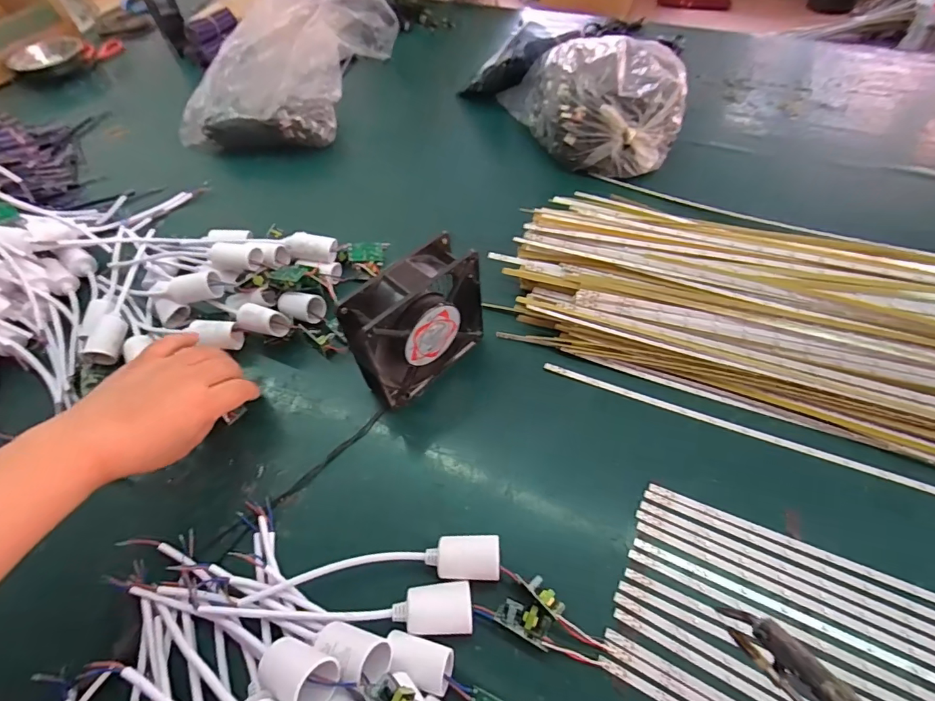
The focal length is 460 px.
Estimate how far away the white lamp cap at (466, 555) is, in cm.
33.7
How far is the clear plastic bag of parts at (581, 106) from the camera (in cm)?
62.9
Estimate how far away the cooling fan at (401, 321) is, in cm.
40.5
